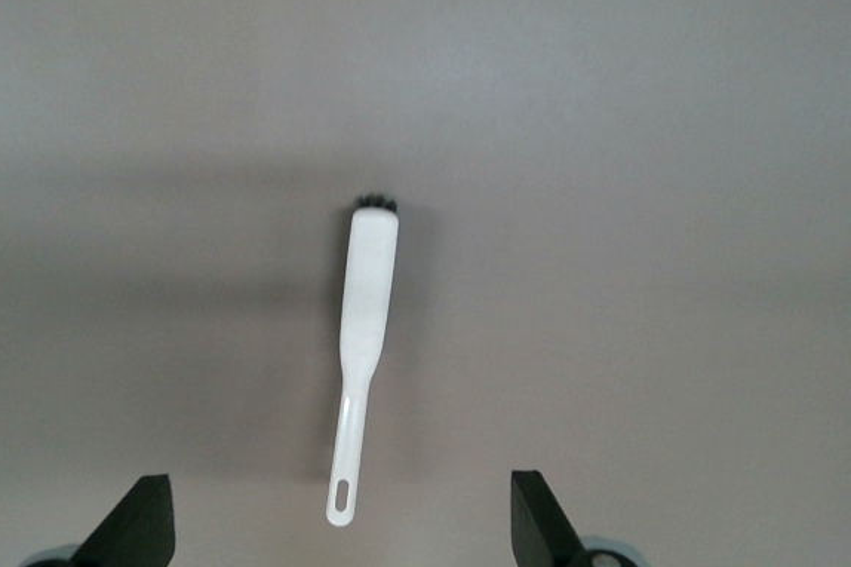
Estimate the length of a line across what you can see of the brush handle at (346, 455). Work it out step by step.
Real size ≈ 11.0 cm
Opposite edges: (338, 526), (353, 396)
Size in the image = √((353 − 338)² + (526 − 396)²) = 131 px
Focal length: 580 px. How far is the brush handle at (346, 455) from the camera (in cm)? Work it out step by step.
Depth = focal length × real size ÷ size in the image = 580 × 11.0 ÷ 131 = 48.7 cm
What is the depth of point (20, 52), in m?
0.478
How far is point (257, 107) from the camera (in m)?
0.489
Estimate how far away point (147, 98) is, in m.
0.487
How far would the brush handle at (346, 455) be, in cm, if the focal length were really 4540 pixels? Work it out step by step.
Depth = focal length × real size ÷ size in the image = 4540 × 11.0 ÷ 131 = 381.2 cm
